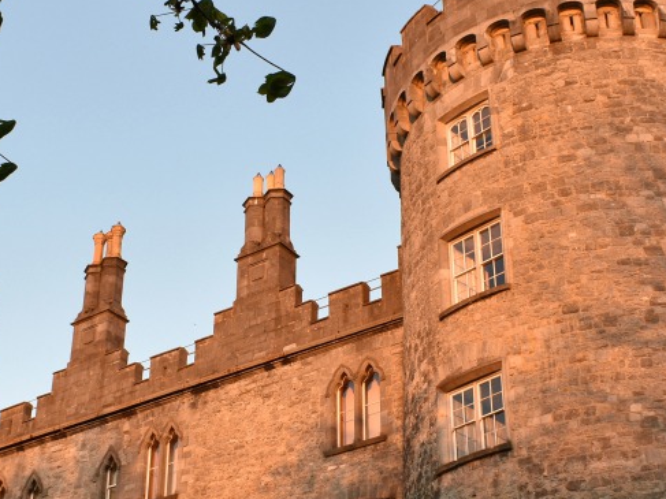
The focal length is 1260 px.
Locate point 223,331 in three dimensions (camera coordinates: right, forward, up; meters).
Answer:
(-2.03, 23.20, -1.52)

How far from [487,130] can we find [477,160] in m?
0.63

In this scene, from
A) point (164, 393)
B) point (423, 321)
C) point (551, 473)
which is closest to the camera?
point (551, 473)

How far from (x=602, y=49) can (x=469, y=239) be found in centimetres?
360

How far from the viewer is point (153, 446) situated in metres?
23.3

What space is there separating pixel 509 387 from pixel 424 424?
1.71 m

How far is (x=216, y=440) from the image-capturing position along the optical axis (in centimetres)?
2215

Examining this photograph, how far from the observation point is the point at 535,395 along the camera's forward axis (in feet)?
55.6

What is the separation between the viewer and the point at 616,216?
707 inches

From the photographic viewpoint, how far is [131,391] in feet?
79.2

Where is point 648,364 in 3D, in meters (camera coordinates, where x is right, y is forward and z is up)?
(4.16, 16.67, -1.52)

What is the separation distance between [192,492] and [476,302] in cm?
680

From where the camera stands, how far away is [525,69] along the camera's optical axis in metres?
20.0

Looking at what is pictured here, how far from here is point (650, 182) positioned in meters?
18.3

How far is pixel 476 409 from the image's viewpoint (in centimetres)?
1777

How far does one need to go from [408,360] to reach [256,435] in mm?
3455

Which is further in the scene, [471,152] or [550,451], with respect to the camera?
[471,152]

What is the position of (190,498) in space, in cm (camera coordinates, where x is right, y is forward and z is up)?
(-251, 2193, -439)

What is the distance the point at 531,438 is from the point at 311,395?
5.46 metres

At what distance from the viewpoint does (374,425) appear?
20.4 meters

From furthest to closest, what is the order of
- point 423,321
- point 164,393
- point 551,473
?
1. point 164,393
2. point 423,321
3. point 551,473

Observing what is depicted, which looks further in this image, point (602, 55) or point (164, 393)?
point (164, 393)

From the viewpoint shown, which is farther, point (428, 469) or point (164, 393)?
point (164, 393)
